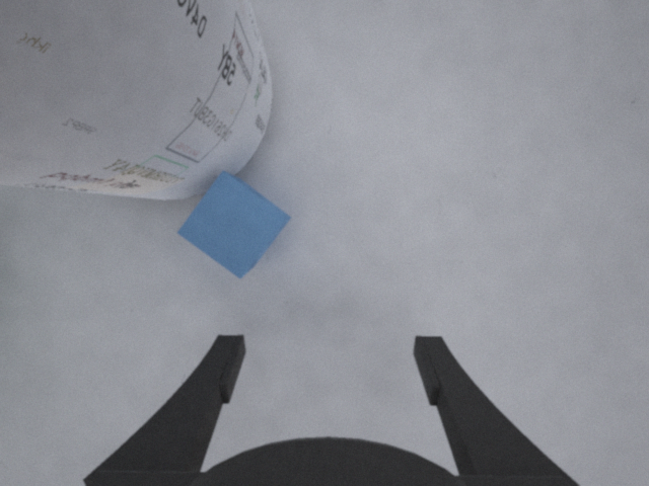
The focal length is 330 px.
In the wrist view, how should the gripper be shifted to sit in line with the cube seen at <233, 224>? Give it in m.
0.029 m to the left and 0.043 m up
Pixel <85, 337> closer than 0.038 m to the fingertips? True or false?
false
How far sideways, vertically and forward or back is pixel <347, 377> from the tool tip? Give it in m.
0.007 m to the right, 0.022 m down and 0.007 m forward
